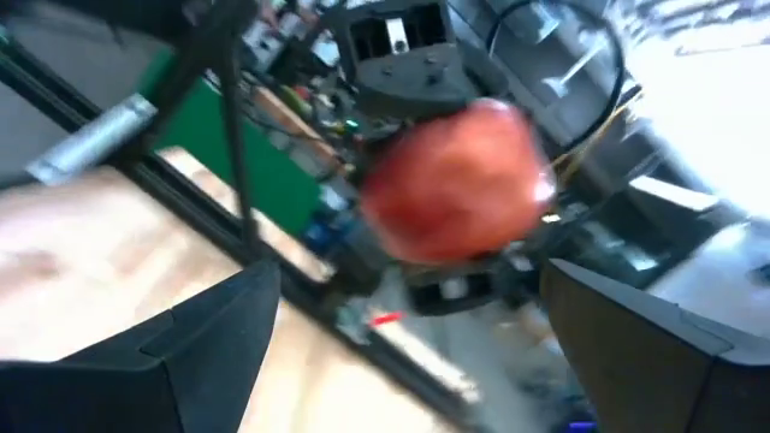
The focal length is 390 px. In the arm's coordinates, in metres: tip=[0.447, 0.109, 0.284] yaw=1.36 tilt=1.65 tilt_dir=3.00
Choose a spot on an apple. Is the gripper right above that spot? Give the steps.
Apple: at (451, 200)
Where the gripper would land: below the picture
Offset right in the picture ~ 0.002 m
Offset up in the picture ~ 0.041 m
Picture right, in the arm's axes = (cos(yaw), sin(yaw)) = (cos(1.36), sin(1.36)) = (0.209, 0.978)
Picture up, in the arm's axes = (-sin(yaw), cos(yaw)) = (-0.978, 0.209)
Move = offset right * picture right + offset up * picture up = 0.002 * (0.209, 0.978) + 0.041 * (-0.978, 0.209) = (-0.040, 0.011) m
New position = tip + move = (0.447, 0.109) + (-0.040, 0.011) = (0.407, 0.120) m
Length of the move = sqrt((-0.040)**2 + 0.011**2) = 0.041 m
Lined up (within 0.02 m)? 0.041 >= 0.02, so no
